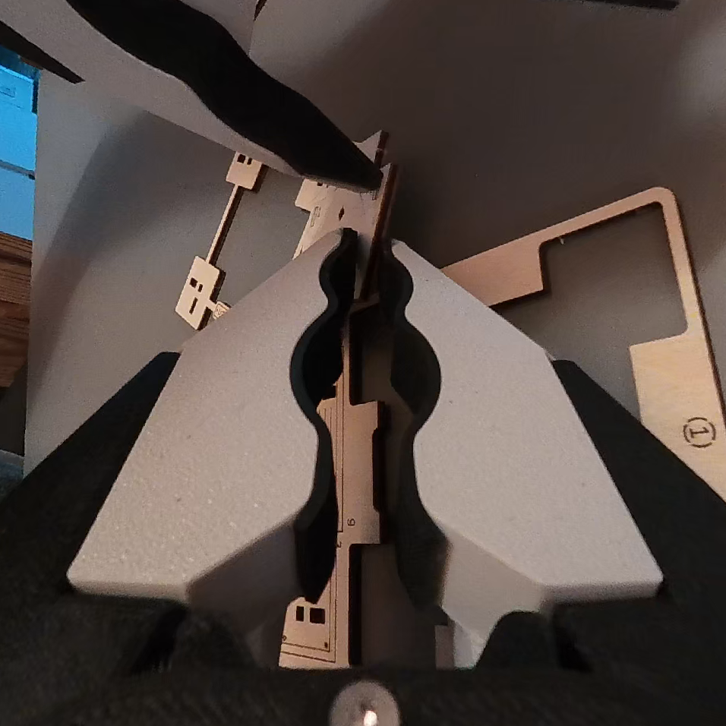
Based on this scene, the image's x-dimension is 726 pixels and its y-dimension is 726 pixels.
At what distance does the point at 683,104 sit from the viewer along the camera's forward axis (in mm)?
112

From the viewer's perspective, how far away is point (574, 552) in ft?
0.227

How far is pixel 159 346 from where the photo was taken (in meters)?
0.270

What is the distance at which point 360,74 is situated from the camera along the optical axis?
7.65 inches

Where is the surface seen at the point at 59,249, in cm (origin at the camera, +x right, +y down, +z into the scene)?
(-21.8, -8.4, 43.3)

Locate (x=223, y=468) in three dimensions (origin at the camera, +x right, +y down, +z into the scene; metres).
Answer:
(-0.017, 0.013, 0.078)

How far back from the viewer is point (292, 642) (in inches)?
6.43

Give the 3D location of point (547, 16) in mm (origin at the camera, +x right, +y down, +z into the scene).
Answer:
(45, -85, 140)

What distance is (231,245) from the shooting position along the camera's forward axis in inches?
9.35

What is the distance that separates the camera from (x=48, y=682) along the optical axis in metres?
0.059

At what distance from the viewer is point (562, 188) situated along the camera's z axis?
129 millimetres

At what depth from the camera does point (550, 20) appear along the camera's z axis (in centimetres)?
13.9
